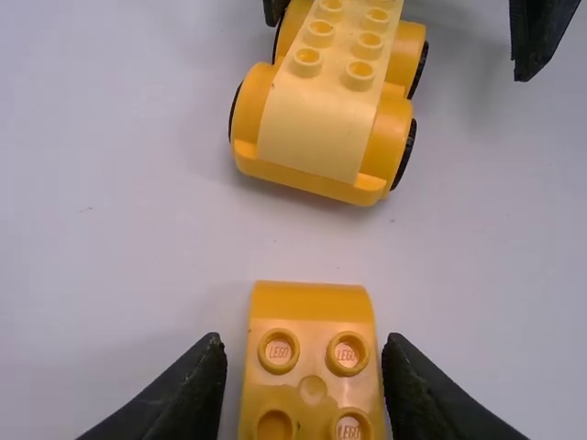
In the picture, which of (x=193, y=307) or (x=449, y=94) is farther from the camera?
(x=449, y=94)

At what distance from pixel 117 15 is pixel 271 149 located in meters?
0.134

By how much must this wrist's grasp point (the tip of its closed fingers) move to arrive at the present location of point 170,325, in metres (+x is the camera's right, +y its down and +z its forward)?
(-0.039, -0.004, 0.010)

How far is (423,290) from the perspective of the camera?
11.7 centimetres

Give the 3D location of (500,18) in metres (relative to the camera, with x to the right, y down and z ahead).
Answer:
(0.117, -0.120, 0.208)

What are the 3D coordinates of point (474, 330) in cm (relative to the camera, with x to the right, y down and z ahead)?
(5.4, 3.4, 11.2)

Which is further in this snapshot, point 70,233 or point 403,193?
point 403,193

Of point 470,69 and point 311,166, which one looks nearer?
point 311,166

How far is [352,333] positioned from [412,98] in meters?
0.122

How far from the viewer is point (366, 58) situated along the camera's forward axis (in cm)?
11.4

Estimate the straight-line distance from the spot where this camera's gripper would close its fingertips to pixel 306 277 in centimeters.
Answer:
2.7

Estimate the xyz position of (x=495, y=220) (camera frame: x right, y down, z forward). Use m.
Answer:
(0.073, -0.001, 0.134)

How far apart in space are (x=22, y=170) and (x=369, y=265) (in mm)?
127

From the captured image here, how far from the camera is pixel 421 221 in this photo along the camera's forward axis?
0.131 meters

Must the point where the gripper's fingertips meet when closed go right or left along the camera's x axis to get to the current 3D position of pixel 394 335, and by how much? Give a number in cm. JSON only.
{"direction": "right", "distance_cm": 2.3}

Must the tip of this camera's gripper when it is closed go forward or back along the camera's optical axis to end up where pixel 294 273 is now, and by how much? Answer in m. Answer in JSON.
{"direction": "forward", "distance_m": 0.021}

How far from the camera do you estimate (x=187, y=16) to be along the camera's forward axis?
18.2 centimetres

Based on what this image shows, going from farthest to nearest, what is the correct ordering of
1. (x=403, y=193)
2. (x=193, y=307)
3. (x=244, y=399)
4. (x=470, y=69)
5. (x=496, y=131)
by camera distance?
(x=470, y=69) > (x=496, y=131) > (x=403, y=193) > (x=193, y=307) > (x=244, y=399)

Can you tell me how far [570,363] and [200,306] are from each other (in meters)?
0.115

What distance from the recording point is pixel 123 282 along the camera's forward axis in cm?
11.0

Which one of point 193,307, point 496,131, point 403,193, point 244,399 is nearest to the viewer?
point 244,399

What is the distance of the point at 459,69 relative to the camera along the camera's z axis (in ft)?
0.591

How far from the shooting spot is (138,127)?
0.142m

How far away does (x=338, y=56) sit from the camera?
0.113 m

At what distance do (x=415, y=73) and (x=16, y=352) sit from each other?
0.161 metres

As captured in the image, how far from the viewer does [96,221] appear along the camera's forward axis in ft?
0.392

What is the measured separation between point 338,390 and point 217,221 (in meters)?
0.068
